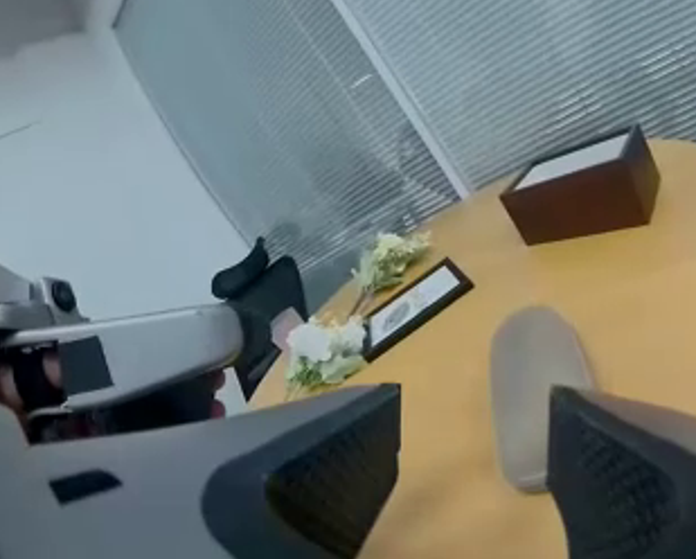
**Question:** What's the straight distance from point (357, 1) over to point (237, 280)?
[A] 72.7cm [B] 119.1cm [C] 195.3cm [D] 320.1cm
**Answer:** B

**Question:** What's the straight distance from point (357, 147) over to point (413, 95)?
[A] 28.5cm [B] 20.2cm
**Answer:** A

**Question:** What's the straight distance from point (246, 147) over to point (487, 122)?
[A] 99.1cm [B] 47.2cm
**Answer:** A

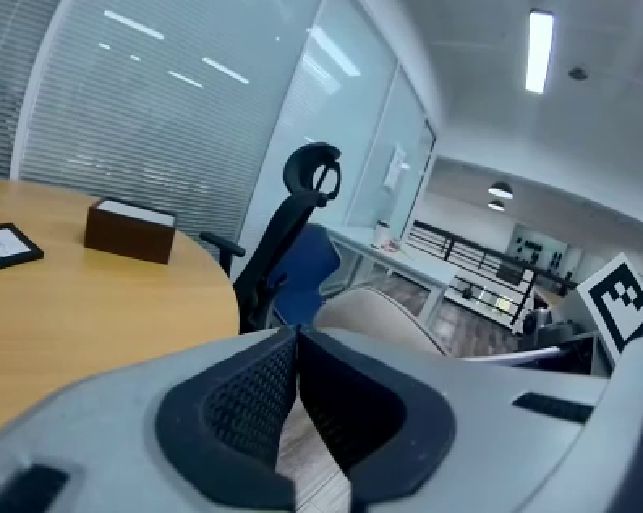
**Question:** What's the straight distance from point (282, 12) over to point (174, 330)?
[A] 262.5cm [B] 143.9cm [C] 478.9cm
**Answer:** B

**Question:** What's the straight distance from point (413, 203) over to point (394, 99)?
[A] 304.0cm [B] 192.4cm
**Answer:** B

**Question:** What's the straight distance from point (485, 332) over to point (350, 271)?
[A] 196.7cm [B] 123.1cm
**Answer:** A

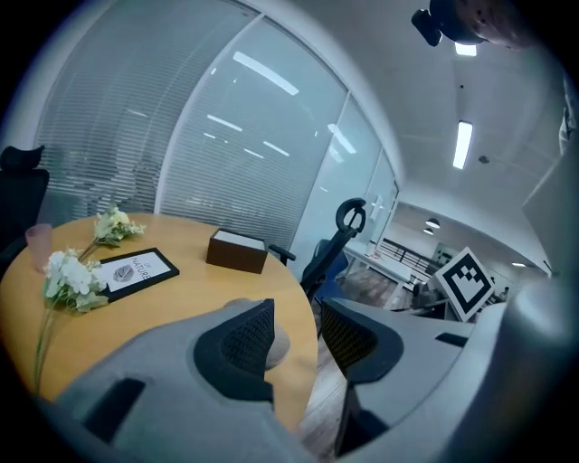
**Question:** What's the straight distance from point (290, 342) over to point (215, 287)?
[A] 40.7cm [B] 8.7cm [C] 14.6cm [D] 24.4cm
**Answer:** D

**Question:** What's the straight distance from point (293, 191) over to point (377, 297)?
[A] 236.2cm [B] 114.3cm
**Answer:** A

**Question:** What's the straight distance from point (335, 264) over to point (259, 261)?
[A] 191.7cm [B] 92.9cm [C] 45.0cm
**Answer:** B

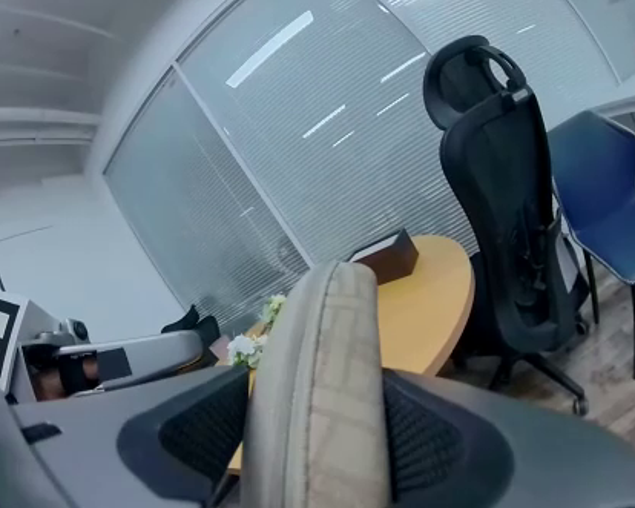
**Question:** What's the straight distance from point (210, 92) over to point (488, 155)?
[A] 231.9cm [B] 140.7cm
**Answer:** B

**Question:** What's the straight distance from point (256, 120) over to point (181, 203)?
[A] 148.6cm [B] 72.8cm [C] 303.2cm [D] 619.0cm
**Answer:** B

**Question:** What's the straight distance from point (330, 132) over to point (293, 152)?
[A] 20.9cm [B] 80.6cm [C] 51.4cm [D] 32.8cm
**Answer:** A

